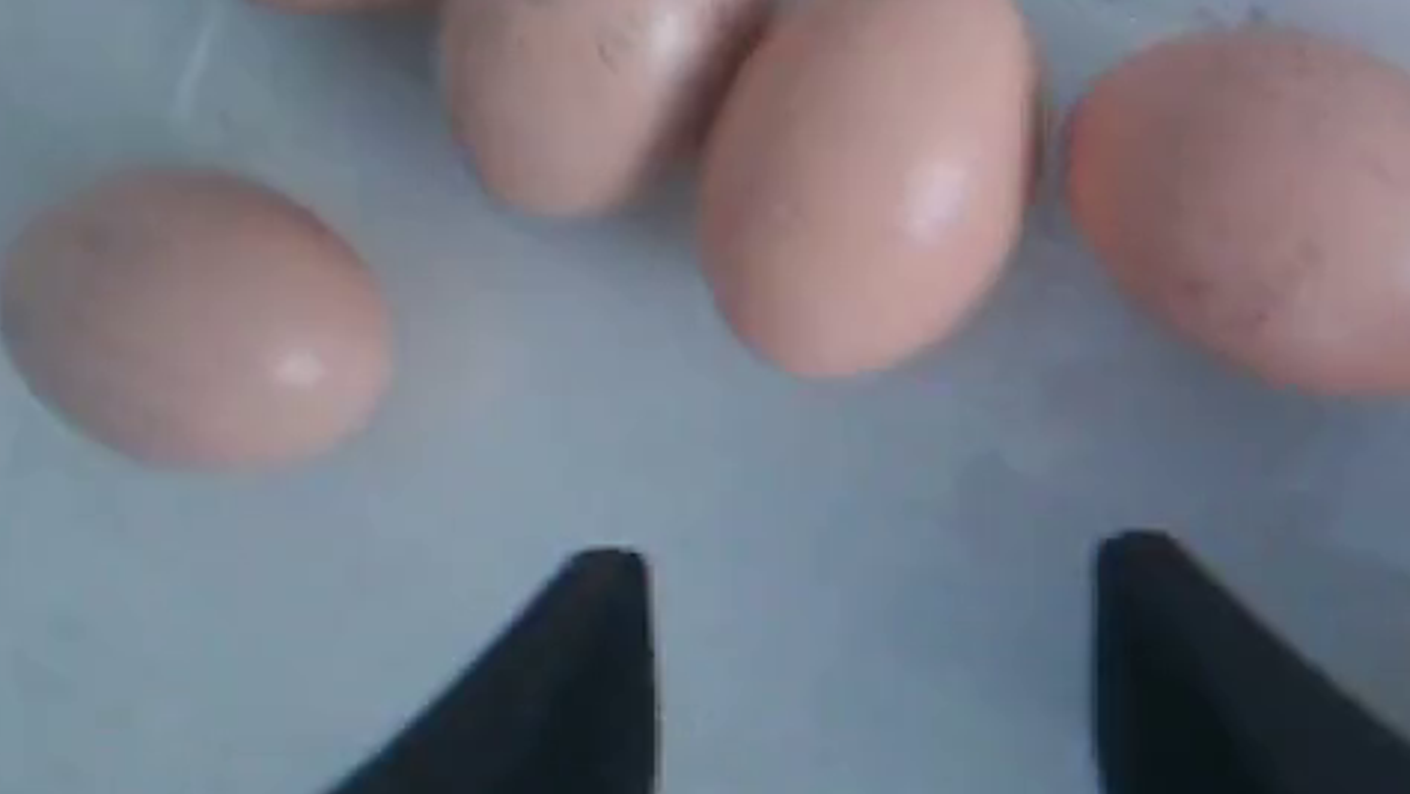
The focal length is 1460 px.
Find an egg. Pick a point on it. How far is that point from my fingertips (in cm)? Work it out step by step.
Where the fingertips would meet: pixel (869, 656), depth ≈ 12.0 cm
Egg: pixel (185, 313), depth ≈ 20.5 cm
Ahead = object depth - fingertip depth = 20.5 - 12.0 = 8.5 cm
Right of the fingertips ≈ -9.4 cm
Down from the fingertips ≈ -2.4 cm
Straight-line distance = √(ahead² + right² + down²) = √(8.5² + (-9.4)² + (-2.4)²) = 12.9 cm
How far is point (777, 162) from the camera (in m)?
0.181
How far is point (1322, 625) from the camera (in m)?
0.211
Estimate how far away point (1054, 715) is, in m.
0.218
